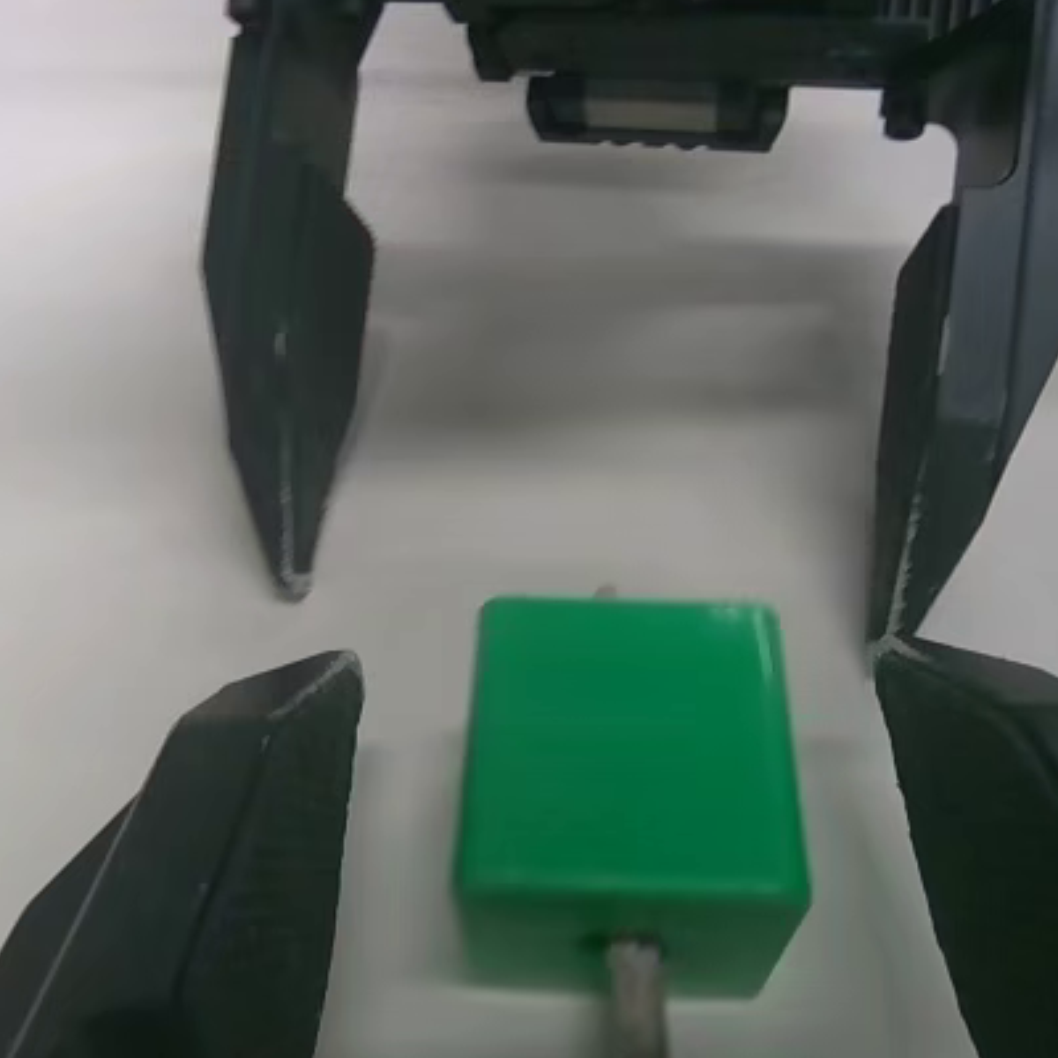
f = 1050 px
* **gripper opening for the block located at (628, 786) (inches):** 1.1
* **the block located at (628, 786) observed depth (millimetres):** 86
